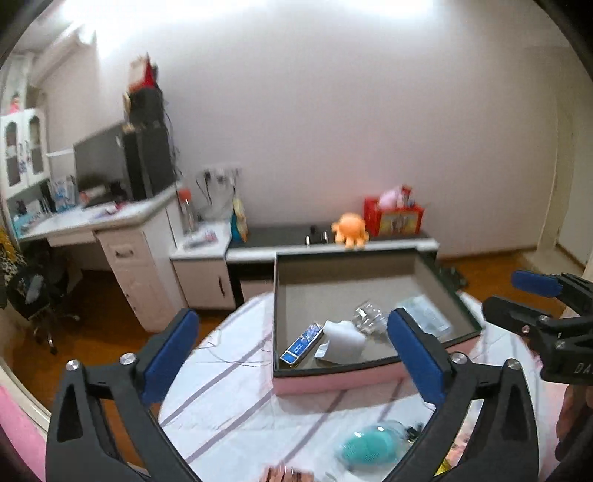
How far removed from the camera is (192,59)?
897 millimetres

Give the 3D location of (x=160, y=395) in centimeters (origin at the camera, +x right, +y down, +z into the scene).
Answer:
(-4.9, 5.7, 6.1)

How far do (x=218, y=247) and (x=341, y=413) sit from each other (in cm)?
101.0

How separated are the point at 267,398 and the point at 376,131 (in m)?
1.361

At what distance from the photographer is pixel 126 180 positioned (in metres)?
0.878

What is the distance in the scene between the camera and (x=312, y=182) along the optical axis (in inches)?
50.79

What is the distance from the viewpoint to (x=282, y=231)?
51.75 inches

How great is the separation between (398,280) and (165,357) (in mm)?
415

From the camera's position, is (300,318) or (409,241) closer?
(300,318)

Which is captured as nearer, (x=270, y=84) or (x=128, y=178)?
(x=128, y=178)

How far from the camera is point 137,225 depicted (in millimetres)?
797

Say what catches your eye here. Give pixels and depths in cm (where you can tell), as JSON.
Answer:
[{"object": "clear plastic case", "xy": [426, 314]}, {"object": "slim blue box", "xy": [301, 342], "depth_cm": 27.3}, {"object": "white desk", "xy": [122, 230], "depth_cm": 79.0}, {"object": "orange plush toy", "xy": [351, 230], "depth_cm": 112.1}, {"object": "clear bottle", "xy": [366, 316]}, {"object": "white plug adapter", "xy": [343, 334], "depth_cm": 24.4}]

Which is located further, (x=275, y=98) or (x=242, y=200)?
(x=242, y=200)

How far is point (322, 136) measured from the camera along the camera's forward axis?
46.04 inches

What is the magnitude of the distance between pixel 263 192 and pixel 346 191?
497 millimetres

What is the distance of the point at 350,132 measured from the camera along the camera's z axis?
3.808 feet

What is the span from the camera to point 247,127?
3.688 feet

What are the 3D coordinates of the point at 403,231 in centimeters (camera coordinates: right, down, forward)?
(66.0, -6.9, 122.3)
